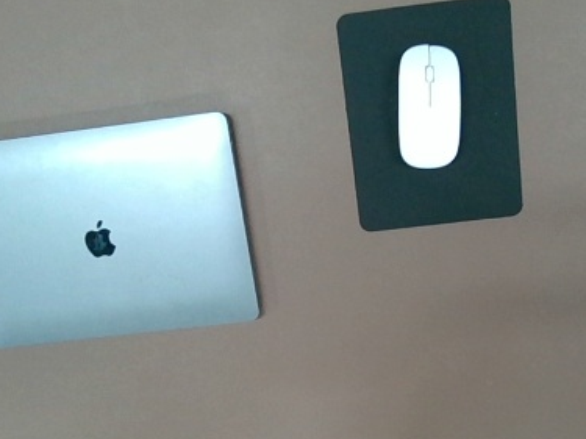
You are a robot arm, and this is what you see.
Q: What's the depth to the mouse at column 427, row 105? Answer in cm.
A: 56.2
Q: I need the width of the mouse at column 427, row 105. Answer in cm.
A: 5.7
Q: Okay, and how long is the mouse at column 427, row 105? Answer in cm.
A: 11.1
